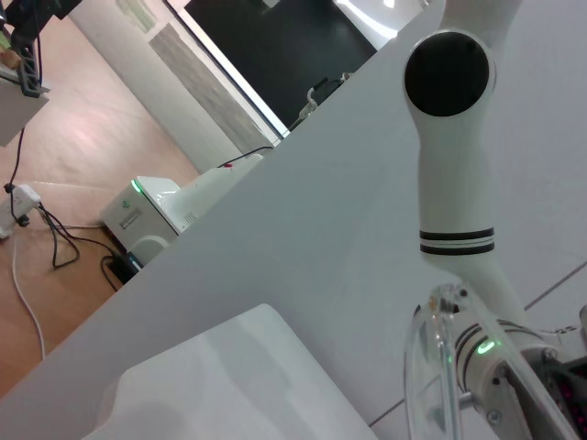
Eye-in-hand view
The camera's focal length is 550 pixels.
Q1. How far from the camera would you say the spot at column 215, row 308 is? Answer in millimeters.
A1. 845

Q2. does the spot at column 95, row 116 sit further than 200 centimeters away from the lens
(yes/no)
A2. yes

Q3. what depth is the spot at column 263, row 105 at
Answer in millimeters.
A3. 4970

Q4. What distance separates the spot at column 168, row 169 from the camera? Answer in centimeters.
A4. 375.4

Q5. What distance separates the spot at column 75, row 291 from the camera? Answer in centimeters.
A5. 191.3

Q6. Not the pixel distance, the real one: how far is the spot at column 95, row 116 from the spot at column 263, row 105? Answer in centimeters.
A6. 191.2

